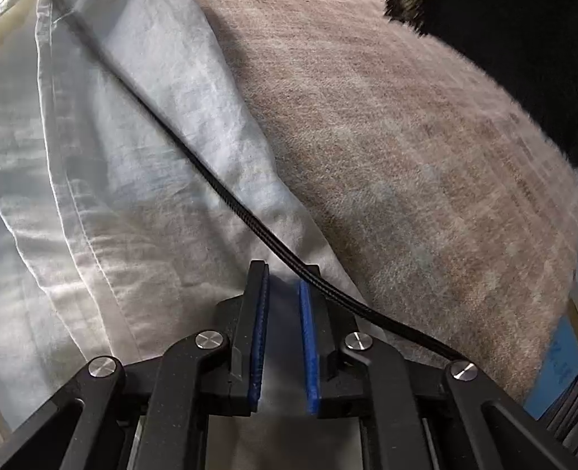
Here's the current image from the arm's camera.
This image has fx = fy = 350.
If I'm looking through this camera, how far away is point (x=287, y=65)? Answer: 21.0 cm
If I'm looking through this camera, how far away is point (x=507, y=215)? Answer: 23.9 cm
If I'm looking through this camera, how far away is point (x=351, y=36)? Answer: 27.2 cm
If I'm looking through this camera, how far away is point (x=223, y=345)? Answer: 7.9 cm
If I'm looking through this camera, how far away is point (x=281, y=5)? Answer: 24.8 cm
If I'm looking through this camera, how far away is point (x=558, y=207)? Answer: 31.5 cm
